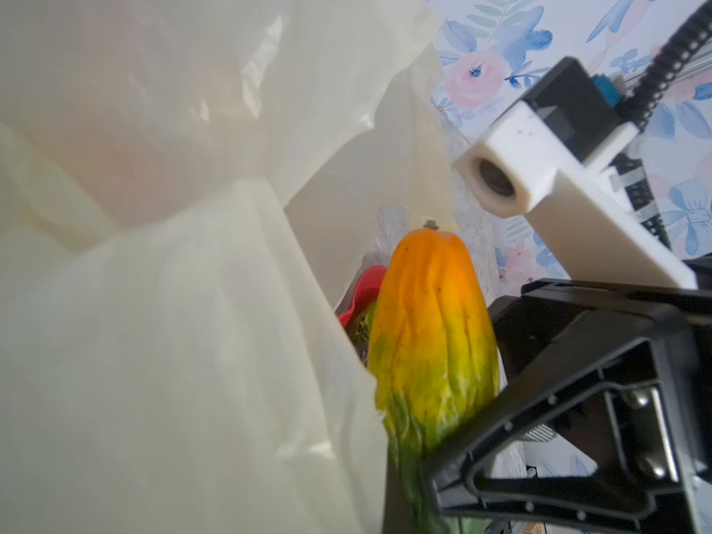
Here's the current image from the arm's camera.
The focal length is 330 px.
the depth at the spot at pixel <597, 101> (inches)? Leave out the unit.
4.3

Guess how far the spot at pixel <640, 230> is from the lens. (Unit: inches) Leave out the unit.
4.1

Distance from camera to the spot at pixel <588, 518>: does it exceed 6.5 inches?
No

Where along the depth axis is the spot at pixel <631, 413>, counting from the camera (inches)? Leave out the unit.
3.7

